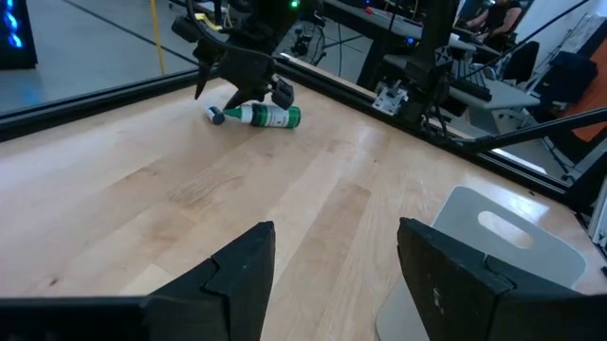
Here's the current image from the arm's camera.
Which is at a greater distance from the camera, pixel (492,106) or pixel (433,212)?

pixel (492,106)

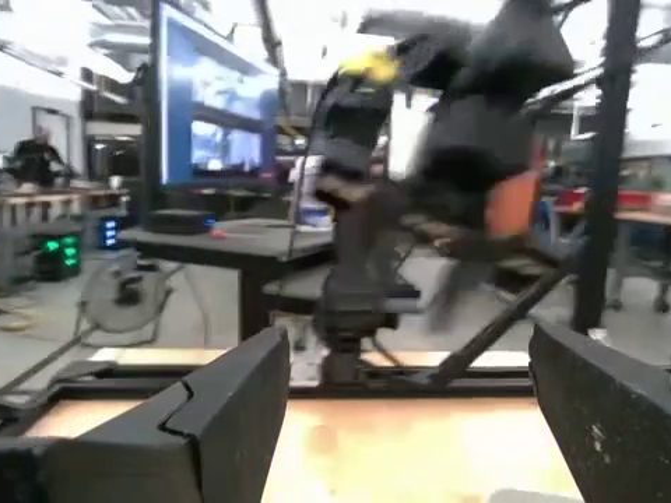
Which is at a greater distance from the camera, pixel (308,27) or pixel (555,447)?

pixel (308,27)

